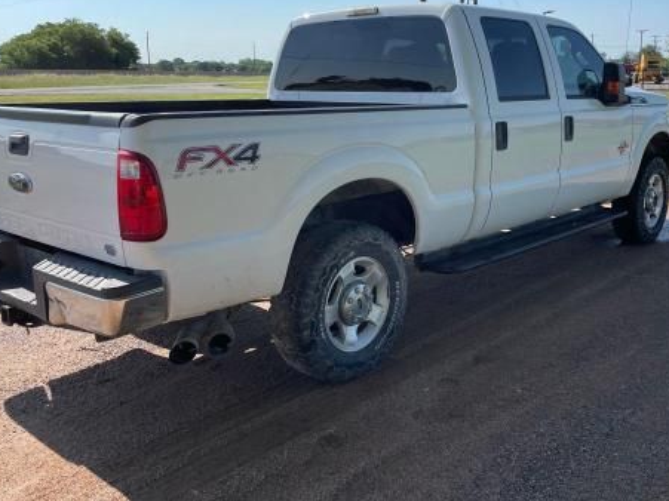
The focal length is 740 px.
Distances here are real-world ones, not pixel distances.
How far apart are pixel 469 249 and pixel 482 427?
163 cm

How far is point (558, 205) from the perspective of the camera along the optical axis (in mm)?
5628

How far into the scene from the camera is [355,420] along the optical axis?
373cm

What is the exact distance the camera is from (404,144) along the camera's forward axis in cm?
410

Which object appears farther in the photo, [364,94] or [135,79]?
[135,79]

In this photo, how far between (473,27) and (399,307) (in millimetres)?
1955

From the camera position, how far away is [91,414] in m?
3.91

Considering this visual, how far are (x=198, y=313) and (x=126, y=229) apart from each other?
511 millimetres

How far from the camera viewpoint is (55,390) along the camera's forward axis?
13.8 feet

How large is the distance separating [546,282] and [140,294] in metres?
3.81

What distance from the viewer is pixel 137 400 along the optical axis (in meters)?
4.04

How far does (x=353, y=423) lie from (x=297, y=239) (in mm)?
975

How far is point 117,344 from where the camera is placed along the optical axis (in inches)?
190

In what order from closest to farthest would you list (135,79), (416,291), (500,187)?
(500,187) < (416,291) < (135,79)

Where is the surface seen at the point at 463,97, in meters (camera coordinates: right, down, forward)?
(0.82, -0.98, 4.61)

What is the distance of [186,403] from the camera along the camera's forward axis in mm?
3987

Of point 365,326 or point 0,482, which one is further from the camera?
point 365,326

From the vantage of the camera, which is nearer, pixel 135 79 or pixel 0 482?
pixel 0 482

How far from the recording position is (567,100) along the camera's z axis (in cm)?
553

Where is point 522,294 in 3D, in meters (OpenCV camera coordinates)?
(1.46, 0.34, 5.64)

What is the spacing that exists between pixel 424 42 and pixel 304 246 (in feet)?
6.15

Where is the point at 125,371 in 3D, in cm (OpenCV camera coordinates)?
(-122, 70, 443)

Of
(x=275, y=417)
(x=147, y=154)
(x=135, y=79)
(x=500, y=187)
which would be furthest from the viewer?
(x=135, y=79)
